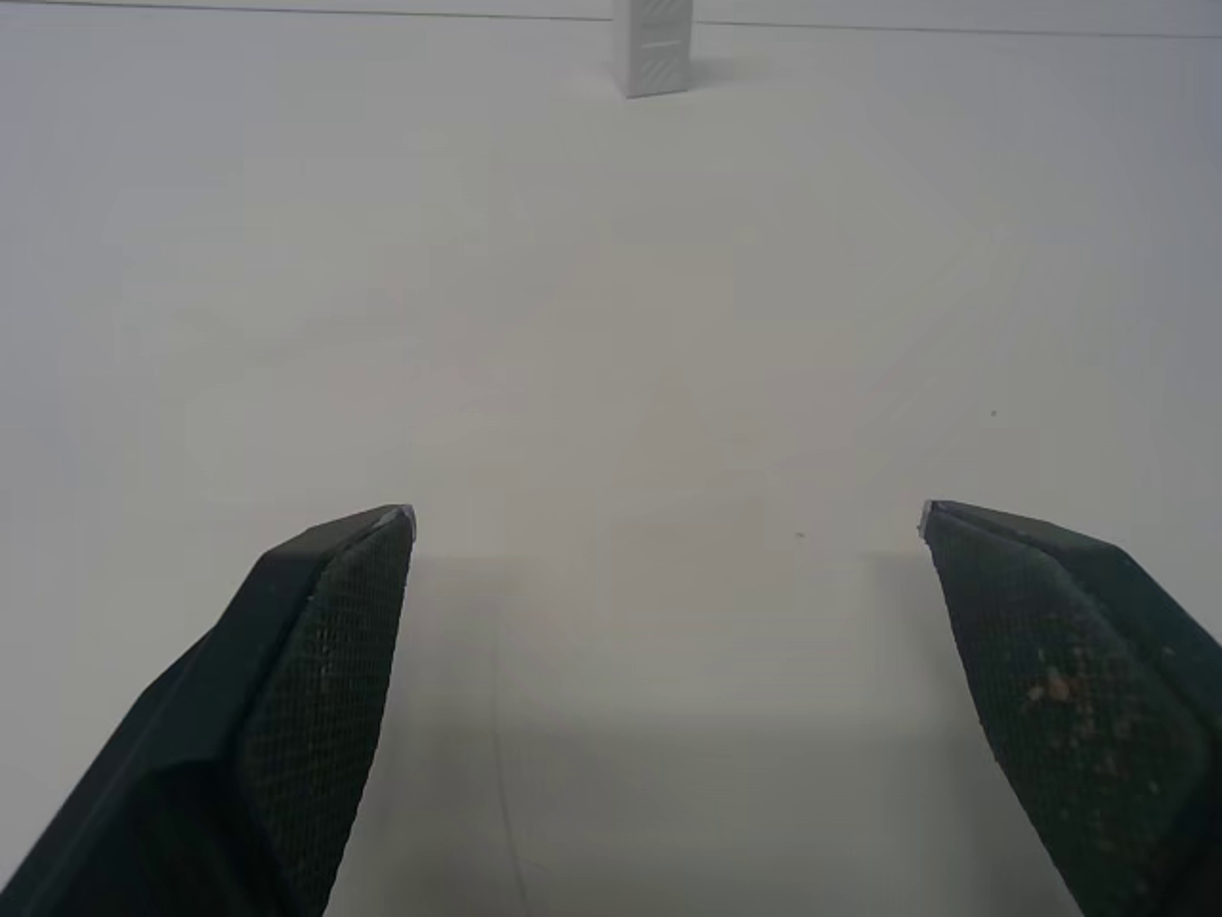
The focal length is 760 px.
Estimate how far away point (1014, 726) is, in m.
0.078
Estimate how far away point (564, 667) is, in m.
0.110
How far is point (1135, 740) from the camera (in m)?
0.062
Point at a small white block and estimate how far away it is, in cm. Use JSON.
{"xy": [652, 50], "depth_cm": 23.4}
